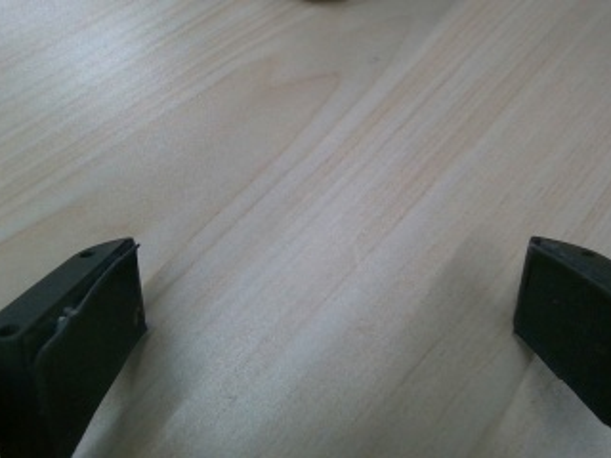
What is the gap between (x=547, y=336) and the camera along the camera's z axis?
78 mm

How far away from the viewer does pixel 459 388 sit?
9.6 cm

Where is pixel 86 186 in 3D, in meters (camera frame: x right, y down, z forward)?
(-0.063, -0.012, 0.116)

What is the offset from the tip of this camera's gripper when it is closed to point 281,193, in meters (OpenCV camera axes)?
(-0.012, -0.018, 0.004)

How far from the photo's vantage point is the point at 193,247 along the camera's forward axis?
0.357ft

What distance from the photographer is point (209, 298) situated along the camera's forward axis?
0.103 m

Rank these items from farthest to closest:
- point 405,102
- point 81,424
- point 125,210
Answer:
point 405,102, point 125,210, point 81,424

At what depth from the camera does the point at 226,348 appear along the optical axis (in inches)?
3.84

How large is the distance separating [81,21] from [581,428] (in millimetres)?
192

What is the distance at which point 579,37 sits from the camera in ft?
0.497

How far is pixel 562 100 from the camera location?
137 millimetres

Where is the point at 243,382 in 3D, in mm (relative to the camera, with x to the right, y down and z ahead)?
(-14, 35, 94)

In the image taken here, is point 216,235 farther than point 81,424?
Yes

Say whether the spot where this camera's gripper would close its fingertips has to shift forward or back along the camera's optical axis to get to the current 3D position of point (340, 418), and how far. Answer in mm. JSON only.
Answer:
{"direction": "back", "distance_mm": 22}

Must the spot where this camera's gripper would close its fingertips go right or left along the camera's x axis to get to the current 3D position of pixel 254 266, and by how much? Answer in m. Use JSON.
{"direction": "left", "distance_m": 0.018}

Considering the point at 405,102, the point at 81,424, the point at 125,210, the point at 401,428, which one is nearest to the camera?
the point at 81,424

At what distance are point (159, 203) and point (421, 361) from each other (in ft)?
0.262

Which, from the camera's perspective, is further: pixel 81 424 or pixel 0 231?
pixel 0 231

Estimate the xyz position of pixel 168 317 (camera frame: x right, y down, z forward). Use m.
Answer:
(-0.034, 0.022, 0.100)

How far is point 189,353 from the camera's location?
3.81 inches

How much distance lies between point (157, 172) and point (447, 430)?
0.327 feet

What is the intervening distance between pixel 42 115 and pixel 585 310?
0.487 feet

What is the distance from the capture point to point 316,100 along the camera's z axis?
0.438 ft

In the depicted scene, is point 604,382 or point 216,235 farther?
point 216,235

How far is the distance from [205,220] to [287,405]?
52 mm

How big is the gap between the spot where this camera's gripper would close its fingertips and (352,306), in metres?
0.017

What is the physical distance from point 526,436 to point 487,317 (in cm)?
2.7
